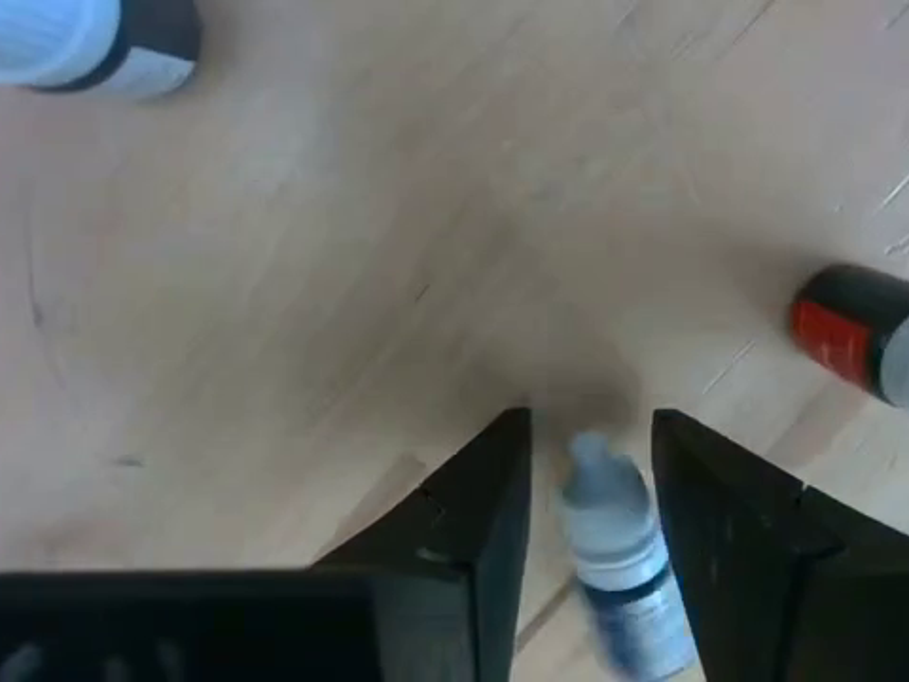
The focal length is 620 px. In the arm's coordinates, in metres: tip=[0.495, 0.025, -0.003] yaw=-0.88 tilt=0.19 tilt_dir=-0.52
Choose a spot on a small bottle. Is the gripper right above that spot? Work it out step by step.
Small bottle: pixel (614, 552)
Where the gripper would land: (598, 437)
Gap right in the picture: about 0.003 m
Gap up in the picture: about -0.019 m
Picture right, in the arm's axes = (cos(yaw), sin(yaw)) = (cos(-0.88), sin(-0.88)) = (0.637, -0.771)
Picture up, in the arm's axes = (-sin(yaw), cos(yaw)) = (0.771, 0.637)
Move = gap right * picture right + gap up * picture up = 0.003 * (0.637, -0.771) + (-0.019) * (0.771, 0.637) = (-0.013, -0.014) m
Target = tip + move = (0.495, 0.025) + (-0.013, -0.014) = (0.482, 0.011) m
Length of the move = sqrt((-0.013)^2 + (-0.014)^2) = 0.019 m
Lined up (within 0.02 m)? 0.019 < 0.02, so yes
